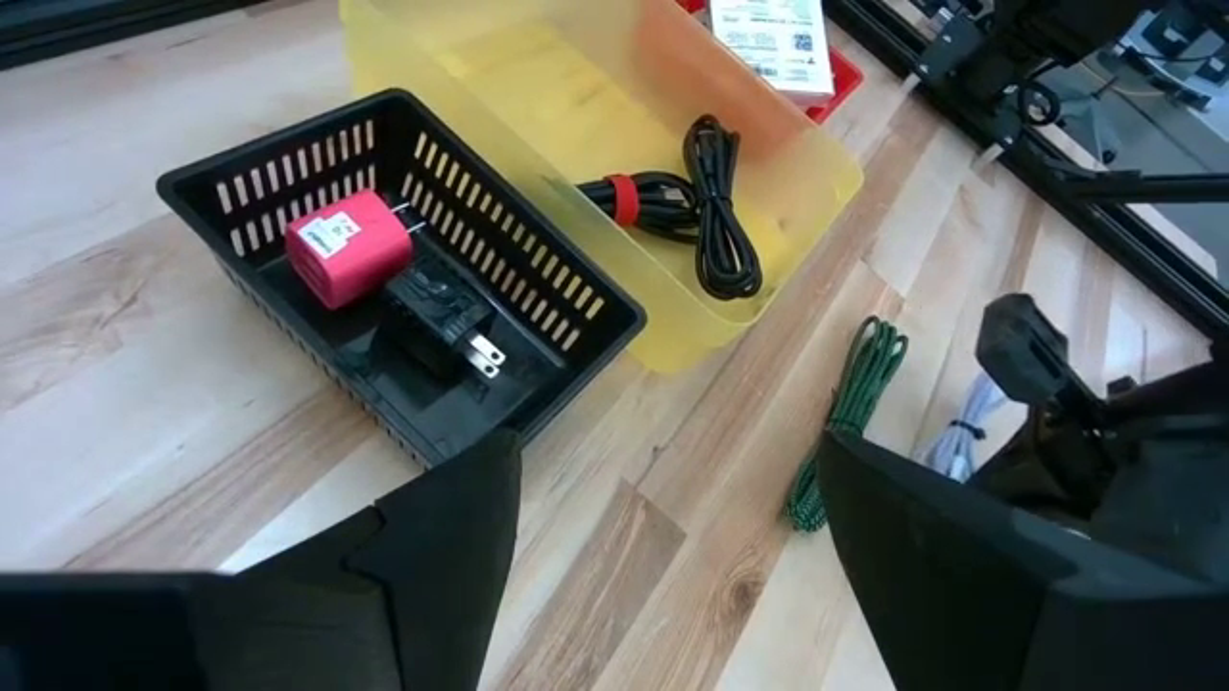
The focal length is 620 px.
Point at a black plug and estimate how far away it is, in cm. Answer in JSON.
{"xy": [436, 304], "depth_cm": 25.7}
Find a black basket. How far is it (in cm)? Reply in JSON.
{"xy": [377, 144], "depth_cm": 28.3}
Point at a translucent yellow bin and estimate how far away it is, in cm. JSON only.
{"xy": [569, 85], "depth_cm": 41.1}
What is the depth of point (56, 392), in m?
0.218
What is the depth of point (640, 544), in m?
0.277
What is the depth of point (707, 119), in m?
0.406
